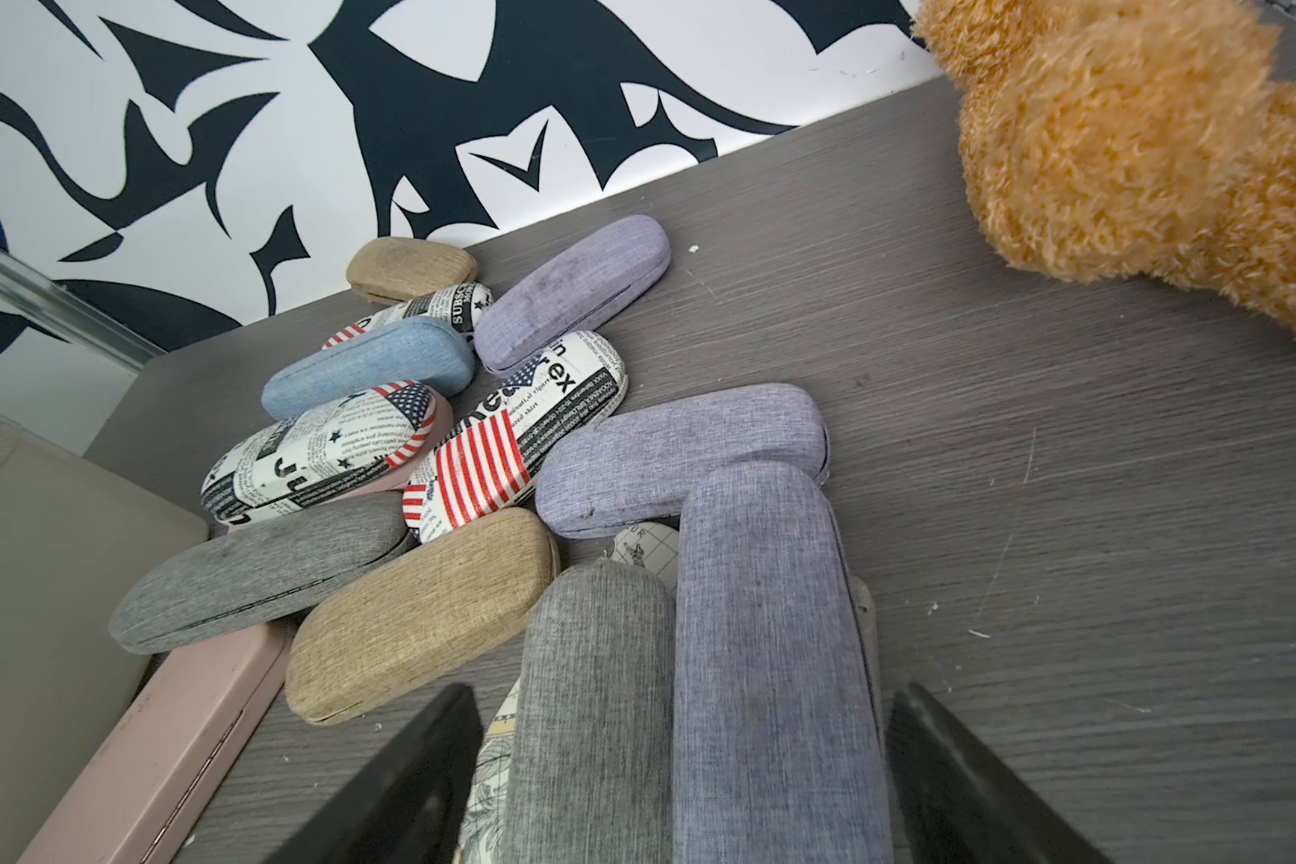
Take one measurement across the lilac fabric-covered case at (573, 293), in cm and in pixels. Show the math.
Physical span ≈ 15.4 cm
Endpoints: (478, 354), (665, 235)
Apparent span = √((665 - 478)² + (354 - 235)²) = 222 px
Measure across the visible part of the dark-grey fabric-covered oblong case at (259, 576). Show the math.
Physical span ≈ 5.4 cm
Endpoints: (244, 528), (273, 618)
Apparent span = √((273 - 244)² + (618 - 528)²) = 95 px
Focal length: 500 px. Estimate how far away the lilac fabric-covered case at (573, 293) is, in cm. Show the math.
Distance from the camera = focal length · physical span / apparent span = 500 · 15.4 / 222 = 34.7 cm
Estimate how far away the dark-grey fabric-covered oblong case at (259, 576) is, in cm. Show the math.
Distance from the camera = focal length · physical span / apparent span = 500 · 5.4 / 95 = 28.4 cm
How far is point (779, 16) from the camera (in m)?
0.396
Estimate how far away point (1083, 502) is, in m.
0.213
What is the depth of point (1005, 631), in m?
0.199
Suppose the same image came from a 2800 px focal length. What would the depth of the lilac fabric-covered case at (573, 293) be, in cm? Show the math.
Distance from the camera = focal length · physical span / apparent span = 2800 · 15.4 / 222 = 194.2 cm
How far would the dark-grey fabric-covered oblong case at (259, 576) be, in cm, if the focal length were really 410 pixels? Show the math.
Distance from the camera = focal length · physical span / apparent span = 410 · 5.4 / 95 = 23.3 cm
